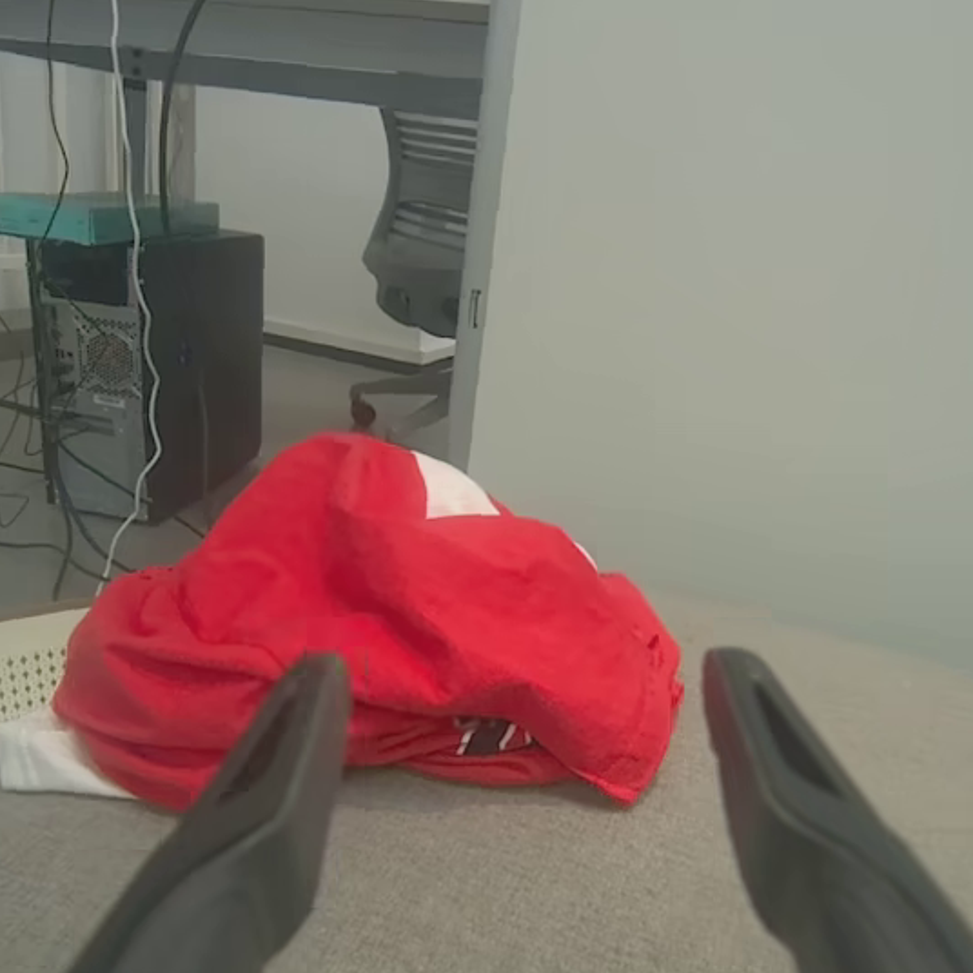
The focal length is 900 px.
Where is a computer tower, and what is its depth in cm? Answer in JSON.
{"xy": [187, 371], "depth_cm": 144.5}
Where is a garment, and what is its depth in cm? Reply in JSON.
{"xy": [365, 561], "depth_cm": 33.7}
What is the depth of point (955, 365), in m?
0.735
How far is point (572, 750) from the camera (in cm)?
33.9
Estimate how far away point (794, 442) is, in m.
0.799
